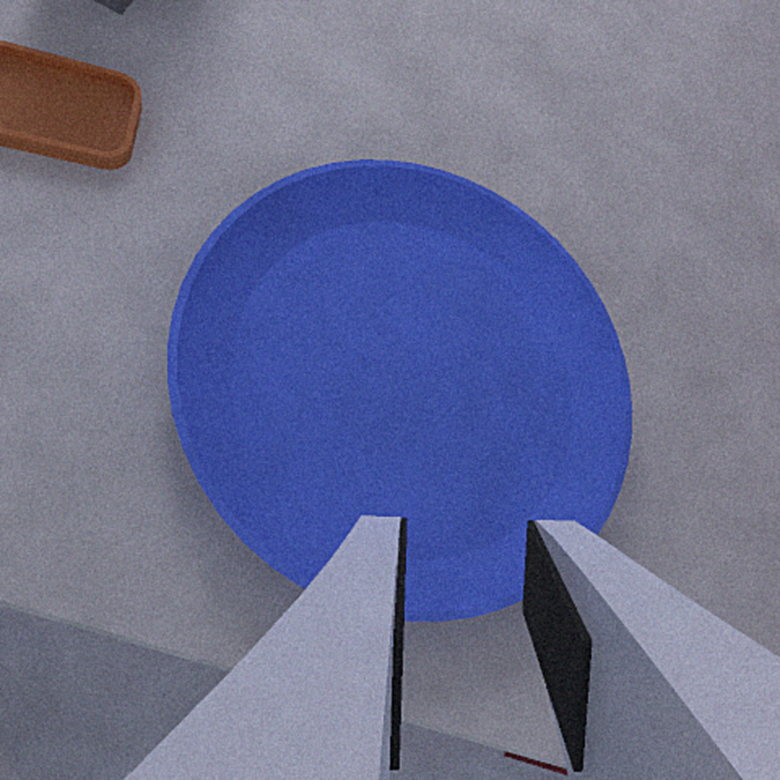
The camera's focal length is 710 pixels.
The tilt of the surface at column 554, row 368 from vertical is 90°.
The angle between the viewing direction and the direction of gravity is 26°.
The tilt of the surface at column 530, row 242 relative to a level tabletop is 37°.
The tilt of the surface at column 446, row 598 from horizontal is 38°.
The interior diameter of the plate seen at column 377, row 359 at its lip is 25.1 cm.
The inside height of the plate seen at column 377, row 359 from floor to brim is 1.7 cm.
